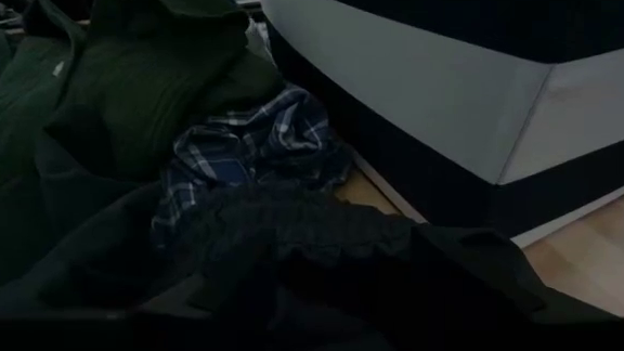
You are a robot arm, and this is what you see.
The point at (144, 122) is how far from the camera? 238 millimetres
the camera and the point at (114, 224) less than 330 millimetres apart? yes
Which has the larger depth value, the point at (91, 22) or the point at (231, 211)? the point at (91, 22)
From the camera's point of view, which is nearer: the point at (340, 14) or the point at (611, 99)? the point at (611, 99)
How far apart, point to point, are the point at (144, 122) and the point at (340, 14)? 148 millimetres
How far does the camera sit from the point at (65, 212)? 160 millimetres
